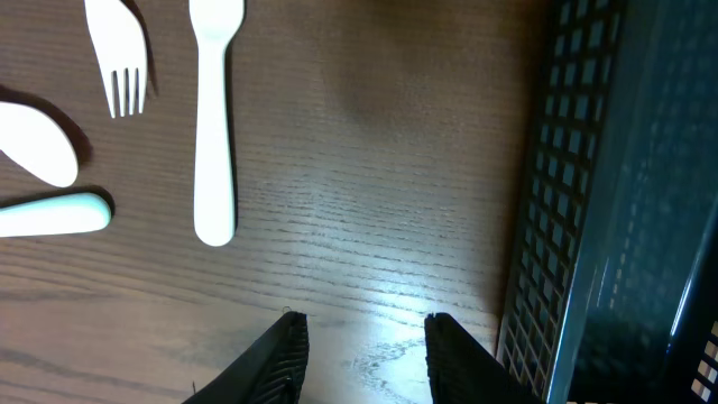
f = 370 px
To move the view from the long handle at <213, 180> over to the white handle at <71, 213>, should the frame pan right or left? left
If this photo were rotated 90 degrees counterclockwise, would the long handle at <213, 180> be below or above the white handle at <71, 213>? above
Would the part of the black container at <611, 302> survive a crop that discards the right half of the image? no
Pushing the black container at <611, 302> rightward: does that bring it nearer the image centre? no
